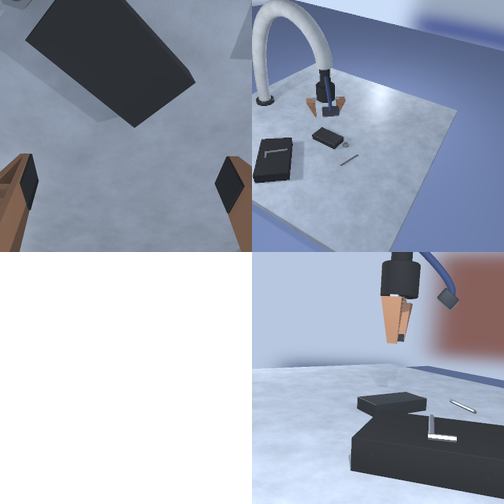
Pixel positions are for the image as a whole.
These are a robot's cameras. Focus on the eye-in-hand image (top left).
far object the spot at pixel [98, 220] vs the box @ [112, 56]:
the spot at pixel [98, 220]
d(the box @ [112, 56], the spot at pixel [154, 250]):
40cm
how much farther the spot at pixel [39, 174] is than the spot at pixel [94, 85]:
11cm
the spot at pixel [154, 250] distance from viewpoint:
47cm
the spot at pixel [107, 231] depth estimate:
42cm
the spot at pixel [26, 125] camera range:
26cm
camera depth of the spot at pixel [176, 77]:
21cm
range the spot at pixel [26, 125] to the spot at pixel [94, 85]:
11cm
